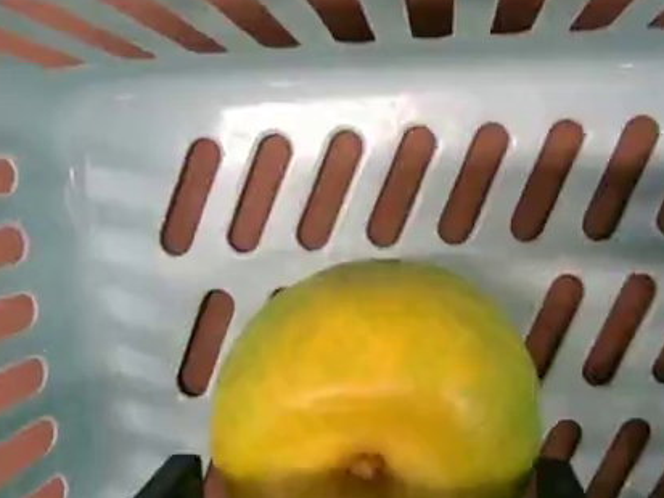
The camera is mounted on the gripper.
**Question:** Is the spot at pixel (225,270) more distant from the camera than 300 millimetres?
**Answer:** nope

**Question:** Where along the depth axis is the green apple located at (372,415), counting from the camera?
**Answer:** 124 millimetres

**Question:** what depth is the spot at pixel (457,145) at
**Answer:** 184 millimetres

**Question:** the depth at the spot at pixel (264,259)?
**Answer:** 199 millimetres

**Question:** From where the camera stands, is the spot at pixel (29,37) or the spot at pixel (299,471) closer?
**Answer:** the spot at pixel (299,471)

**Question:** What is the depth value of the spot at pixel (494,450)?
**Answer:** 126 millimetres

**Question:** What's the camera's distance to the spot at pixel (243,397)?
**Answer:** 135 millimetres

